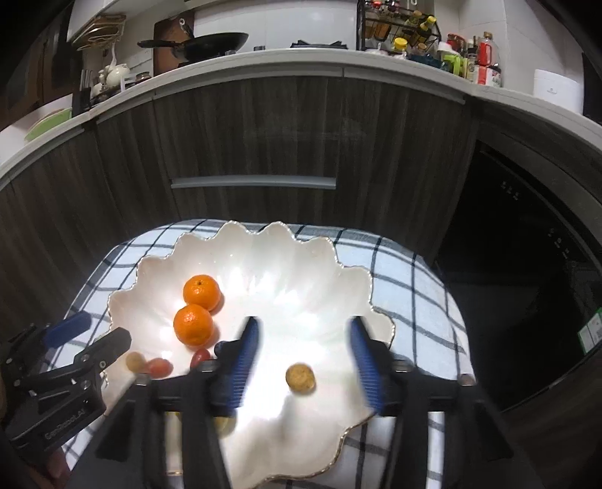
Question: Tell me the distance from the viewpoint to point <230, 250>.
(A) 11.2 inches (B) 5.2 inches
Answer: (A)

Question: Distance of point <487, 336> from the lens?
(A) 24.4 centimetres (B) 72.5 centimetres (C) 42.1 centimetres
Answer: (C)

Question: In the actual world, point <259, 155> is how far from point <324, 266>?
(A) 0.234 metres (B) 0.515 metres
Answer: (B)

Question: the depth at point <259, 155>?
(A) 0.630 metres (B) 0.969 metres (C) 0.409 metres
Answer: (A)

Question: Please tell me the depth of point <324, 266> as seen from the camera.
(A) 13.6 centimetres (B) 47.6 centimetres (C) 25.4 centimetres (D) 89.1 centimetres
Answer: (C)

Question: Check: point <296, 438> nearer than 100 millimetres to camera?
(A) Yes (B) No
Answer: (B)

